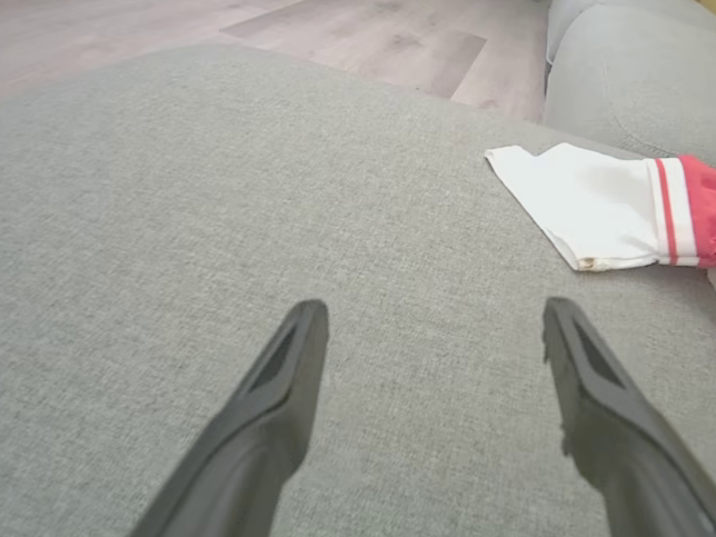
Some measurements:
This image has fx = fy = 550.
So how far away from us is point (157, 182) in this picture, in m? Depth: 0.289 m.
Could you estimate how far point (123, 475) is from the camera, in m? 0.177 m, roughly.
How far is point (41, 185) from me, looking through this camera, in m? The camera is 0.280 m from point (41, 185).
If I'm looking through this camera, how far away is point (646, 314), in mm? Approximately 246 mm.
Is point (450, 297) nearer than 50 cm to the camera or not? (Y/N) Y
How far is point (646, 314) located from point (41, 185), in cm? Close to 29.9 cm.
